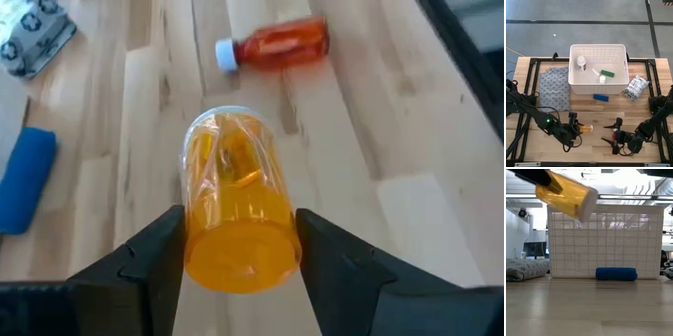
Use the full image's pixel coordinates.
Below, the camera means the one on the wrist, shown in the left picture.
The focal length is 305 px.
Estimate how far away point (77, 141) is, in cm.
33.9
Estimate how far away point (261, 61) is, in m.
0.298
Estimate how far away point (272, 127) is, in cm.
27.8
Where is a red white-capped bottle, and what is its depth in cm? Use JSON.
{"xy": [276, 44], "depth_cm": 28.9}
